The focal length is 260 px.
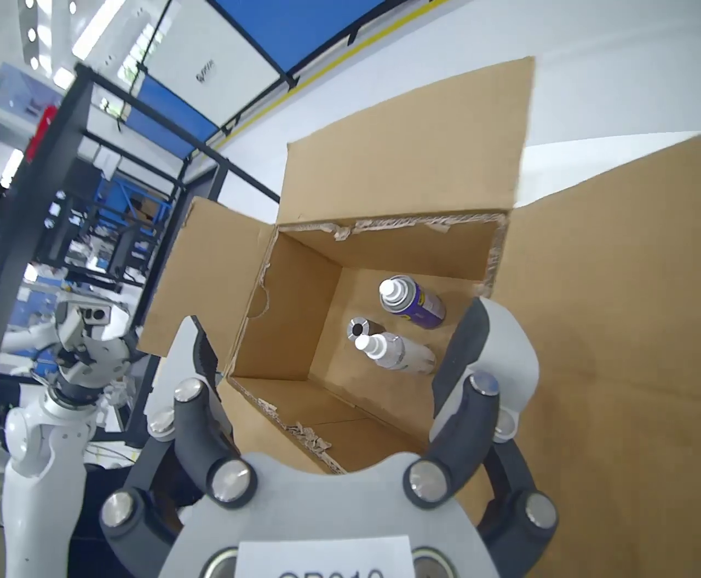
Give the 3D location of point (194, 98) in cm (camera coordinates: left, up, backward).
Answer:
(164.9, 209.1, -281.2)

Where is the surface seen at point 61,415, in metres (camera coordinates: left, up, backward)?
(0.382, -0.173, -0.334)

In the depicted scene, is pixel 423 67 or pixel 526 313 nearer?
pixel 526 313

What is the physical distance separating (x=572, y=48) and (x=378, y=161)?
1406 millimetres

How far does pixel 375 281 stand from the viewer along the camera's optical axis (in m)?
0.434

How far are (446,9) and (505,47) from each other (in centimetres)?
70.1

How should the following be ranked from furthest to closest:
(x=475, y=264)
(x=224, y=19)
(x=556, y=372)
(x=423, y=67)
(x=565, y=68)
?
1. (x=224, y=19)
2. (x=423, y=67)
3. (x=565, y=68)
4. (x=475, y=264)
5. (x=556, y=372)

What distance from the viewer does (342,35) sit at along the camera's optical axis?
2041mm

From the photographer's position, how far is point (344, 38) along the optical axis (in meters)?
2.086

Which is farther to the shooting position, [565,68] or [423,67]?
[423,67]

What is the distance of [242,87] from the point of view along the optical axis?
2634 mm

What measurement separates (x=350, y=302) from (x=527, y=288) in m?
0.321

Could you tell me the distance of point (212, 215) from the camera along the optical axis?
0.369 meters

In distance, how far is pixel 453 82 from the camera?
21.4 centimetres

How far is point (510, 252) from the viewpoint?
0.543 ft

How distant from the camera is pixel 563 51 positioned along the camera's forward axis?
96.4 centimetres

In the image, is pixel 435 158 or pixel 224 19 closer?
pixel 435 158

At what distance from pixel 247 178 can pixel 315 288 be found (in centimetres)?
54.5

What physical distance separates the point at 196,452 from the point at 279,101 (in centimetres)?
325.4

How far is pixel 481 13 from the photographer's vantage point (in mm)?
1305

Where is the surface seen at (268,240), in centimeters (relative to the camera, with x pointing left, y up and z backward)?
(11.1, 6.6, -38.9)

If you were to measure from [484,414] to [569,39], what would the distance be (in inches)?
65.29

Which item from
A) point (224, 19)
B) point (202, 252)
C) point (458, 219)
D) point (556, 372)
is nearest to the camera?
point (556, 372)
